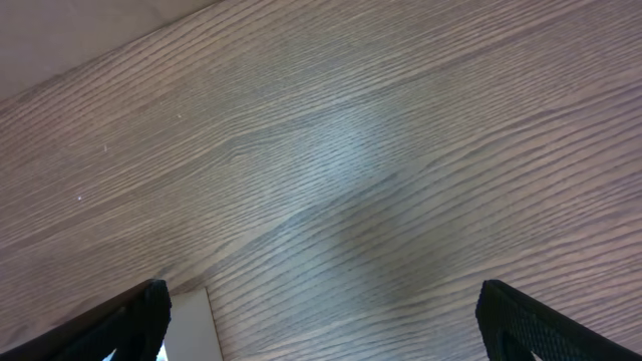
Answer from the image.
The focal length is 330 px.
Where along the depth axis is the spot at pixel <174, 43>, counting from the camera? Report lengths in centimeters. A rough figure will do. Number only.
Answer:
37
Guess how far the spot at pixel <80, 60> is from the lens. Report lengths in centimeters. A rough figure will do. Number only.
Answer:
37
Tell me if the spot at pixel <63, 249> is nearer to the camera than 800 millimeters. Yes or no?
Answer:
Yes.
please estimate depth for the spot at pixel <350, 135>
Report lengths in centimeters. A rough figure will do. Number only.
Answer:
34
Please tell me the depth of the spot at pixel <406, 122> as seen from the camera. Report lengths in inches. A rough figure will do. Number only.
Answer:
13
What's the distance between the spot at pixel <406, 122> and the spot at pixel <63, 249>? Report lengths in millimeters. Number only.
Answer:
408
